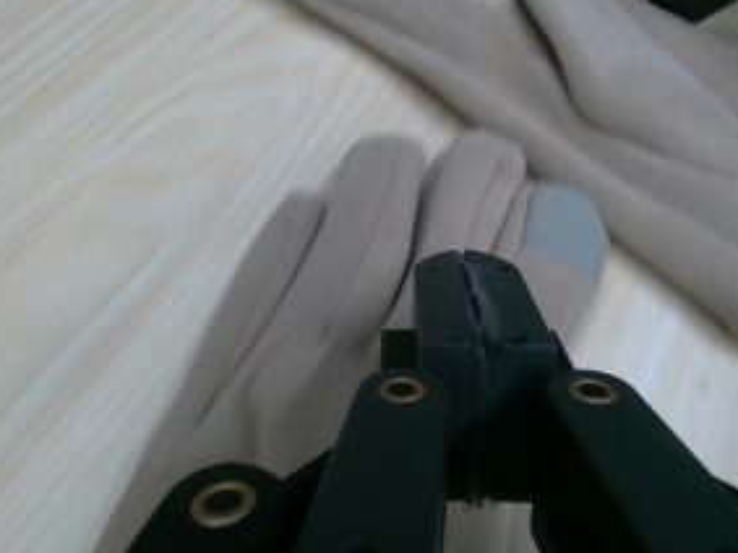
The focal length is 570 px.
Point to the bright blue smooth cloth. I don't see any bright blue smooth cloth in this image.
